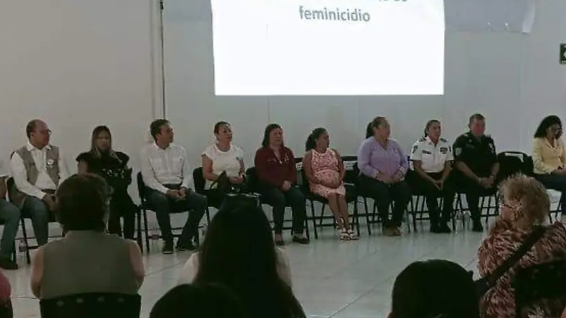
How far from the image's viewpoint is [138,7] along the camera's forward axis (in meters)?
9.56

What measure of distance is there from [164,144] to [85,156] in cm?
71

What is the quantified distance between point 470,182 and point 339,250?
2047 millimetres

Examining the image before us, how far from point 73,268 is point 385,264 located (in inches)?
182

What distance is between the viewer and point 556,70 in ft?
39.0

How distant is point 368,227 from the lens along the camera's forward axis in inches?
388

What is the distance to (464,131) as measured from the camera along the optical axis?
36.9 ft

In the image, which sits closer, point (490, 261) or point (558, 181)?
point (490, 261)

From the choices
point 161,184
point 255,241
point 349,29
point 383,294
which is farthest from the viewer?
point 349,29

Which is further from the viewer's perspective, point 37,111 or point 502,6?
point 502,6

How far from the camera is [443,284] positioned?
80.3 inches

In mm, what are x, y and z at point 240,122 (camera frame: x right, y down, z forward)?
(-425, -375, 10009)

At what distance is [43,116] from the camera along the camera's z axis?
9177 millimetres

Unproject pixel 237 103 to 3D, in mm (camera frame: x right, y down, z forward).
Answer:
(-452, -564, 9993)

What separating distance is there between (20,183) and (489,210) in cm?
520

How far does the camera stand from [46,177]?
28.1 ft

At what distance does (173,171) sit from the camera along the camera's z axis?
8.98m

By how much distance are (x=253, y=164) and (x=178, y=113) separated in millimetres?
911

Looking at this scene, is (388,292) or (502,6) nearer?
(388,292)

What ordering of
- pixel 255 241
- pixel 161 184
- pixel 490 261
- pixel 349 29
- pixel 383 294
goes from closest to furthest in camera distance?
pixel 255 241
pixel 490 261
pixel 383 294
pixel 161 184
pixel 349 29

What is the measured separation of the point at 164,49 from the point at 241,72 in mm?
833

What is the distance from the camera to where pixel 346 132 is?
34.5 feet

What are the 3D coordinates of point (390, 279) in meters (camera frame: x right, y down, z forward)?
(0.82, 0.92, 7.30)
